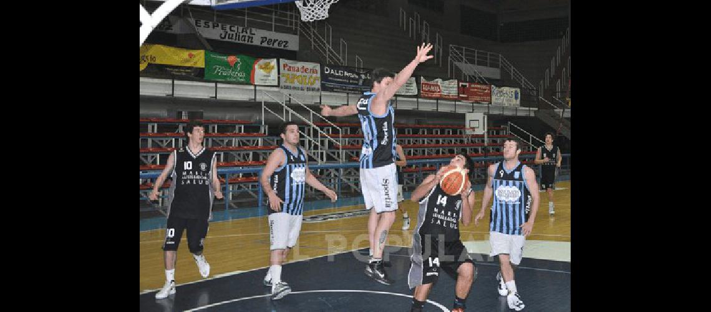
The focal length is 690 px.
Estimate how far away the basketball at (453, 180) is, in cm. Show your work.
Edge pixels: (453, 165), (453, 195)
Real size ≈ 24.0 cm
Size in the image = 195 - 165 = 30 px
Depth = focal length * real size / size in the image = 690 * 24.0 / 30 = 552.0 cm
